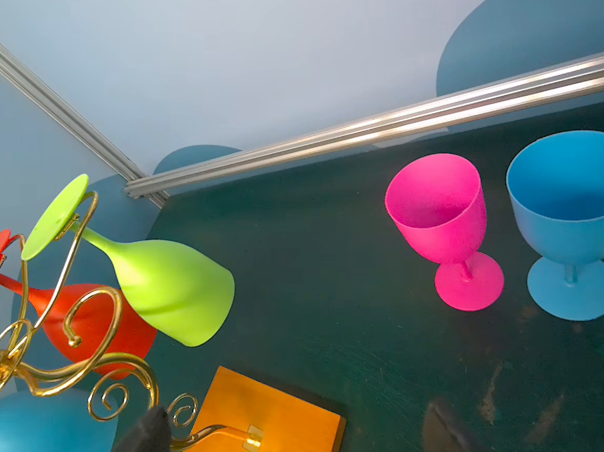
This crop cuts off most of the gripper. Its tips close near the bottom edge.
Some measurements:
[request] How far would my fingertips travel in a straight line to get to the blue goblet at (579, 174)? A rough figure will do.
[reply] 33 cm
